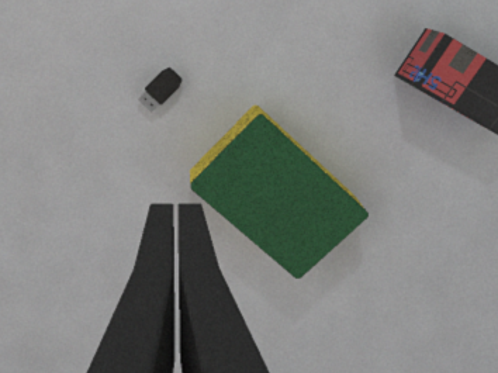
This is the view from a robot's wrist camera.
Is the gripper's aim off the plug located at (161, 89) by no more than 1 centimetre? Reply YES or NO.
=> NO
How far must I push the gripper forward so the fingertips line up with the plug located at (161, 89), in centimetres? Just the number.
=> 28.3
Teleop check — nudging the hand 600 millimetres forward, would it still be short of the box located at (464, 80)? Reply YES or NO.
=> NO
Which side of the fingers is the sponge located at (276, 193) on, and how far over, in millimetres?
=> 73 to the right
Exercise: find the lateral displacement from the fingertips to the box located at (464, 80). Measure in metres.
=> 0.197 to the right
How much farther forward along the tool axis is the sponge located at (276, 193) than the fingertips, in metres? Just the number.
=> 0.258
